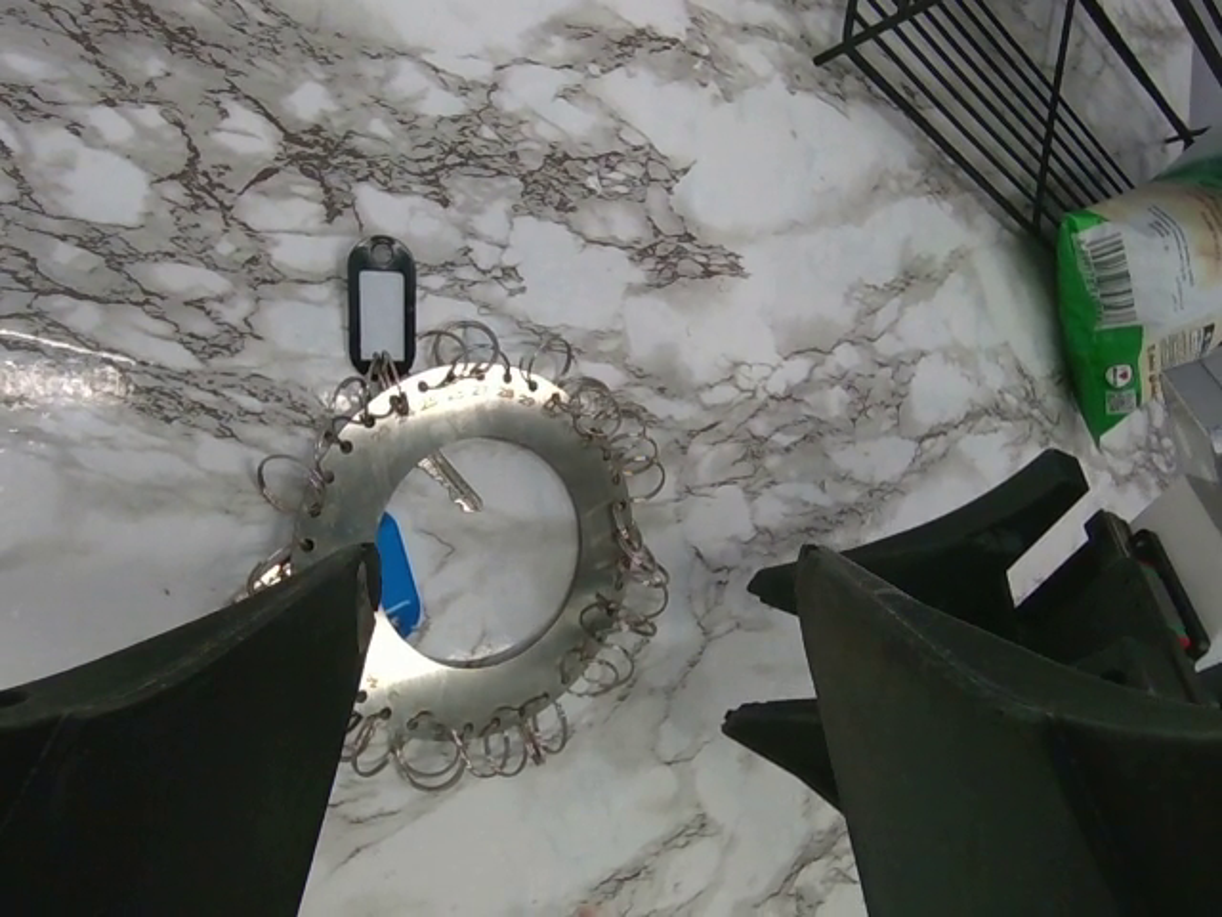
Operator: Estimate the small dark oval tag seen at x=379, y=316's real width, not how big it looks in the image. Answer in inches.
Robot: roughly 0.9 inches
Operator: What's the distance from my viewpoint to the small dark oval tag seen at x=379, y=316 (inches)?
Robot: roughly 10.0 inches
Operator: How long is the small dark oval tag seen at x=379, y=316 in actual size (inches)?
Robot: roughly 1.7 inches
